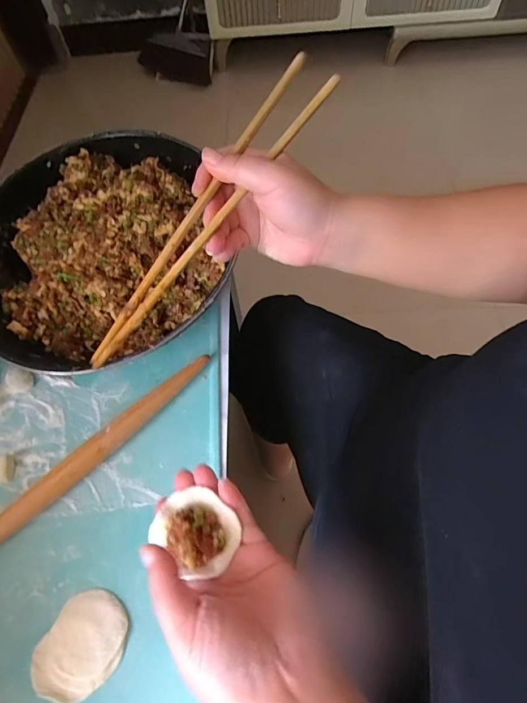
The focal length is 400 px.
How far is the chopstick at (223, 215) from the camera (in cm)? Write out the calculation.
Edge pixels: (333, 75), (93, 365)
True size: about 27.2 cm
Size in the image = sqrt((333 - 93)^2 + (365 - 75)^2) = 376 px
Depth = focal length * true size / size in the image = 400 * 27.2 / 376 = 28.9 cm
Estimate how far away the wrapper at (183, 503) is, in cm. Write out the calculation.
Edge pixels: (165, 502), (228, 566)
True size: about 5.8 cm
Size in the image = sqrt((228 - 165)^2 + (566 - 502)^2) = 90 px
Depth = focal length * true size / size in the image = 400 * 5.8 / 90 = 25.8 cm
